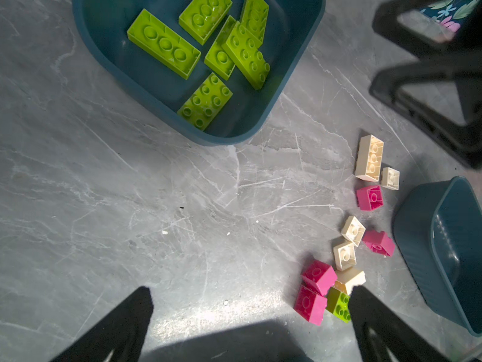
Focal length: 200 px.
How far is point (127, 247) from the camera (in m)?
0.199
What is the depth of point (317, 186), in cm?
29.9
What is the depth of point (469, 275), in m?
0.421
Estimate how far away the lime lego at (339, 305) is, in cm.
25.8
